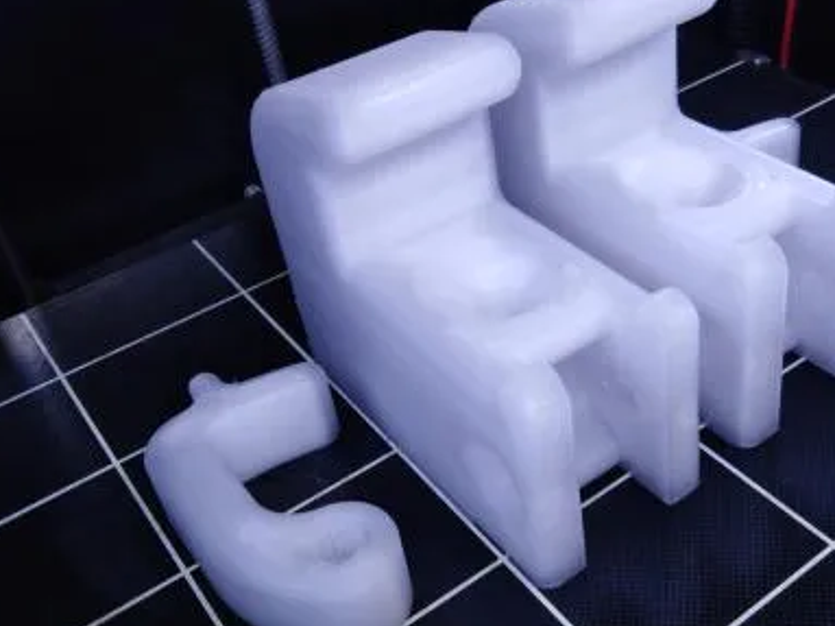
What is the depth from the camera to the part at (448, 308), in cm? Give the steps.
Edges: (257, 99), (582, 569)
Actual size across the view: about 10.1 cm
Size in the image = sqrt((582 - 257)^2 + (569 - 99)^2) = 571 px
Focal length: about 1050 px
Distance from the camera = focal length * actual size / size in the image = 1050 * 10.1 / 571 = 18.6 cm
